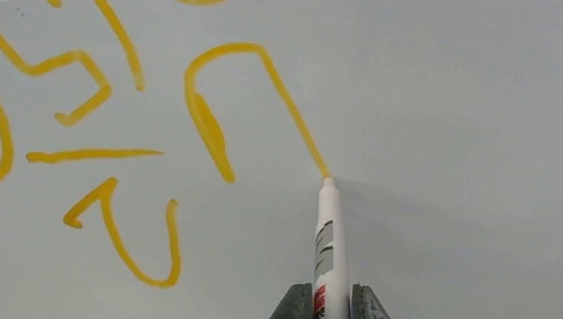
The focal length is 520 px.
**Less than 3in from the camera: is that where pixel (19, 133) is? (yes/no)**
No.

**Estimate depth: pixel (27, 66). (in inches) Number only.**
7.2

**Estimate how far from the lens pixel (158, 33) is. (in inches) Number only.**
7.1

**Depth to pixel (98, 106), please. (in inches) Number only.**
7.4

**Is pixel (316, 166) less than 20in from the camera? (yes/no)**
Yes.

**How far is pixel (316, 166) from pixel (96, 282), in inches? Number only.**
3.8

